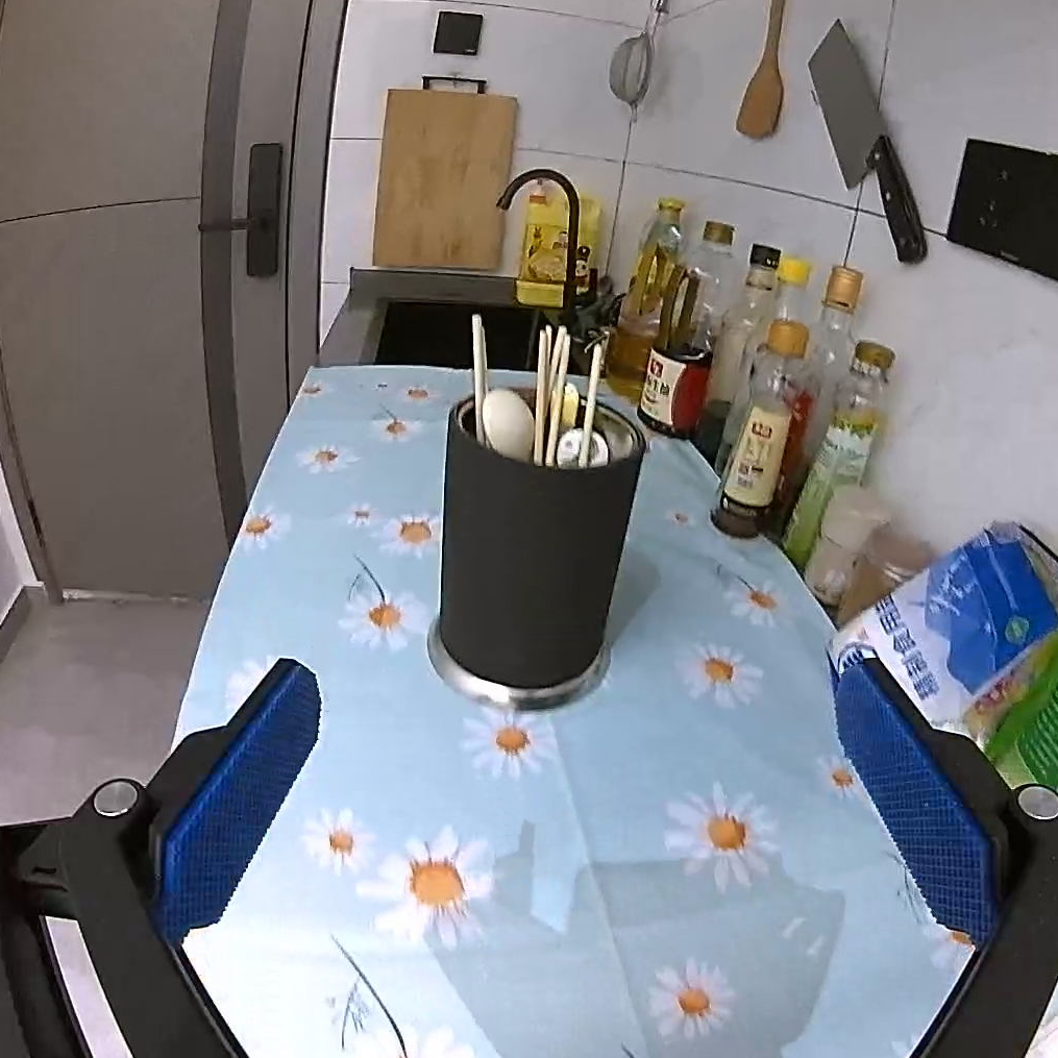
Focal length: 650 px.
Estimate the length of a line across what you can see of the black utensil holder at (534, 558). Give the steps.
Physical size ≈ 10.0 cm
Opposite edges: (442, 546), (620, 560)
Apparent size = √((620 − 442)² + (560 − 546)²) = 179 px
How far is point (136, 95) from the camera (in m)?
0.891
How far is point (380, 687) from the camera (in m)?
0.368
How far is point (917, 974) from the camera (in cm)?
22.6
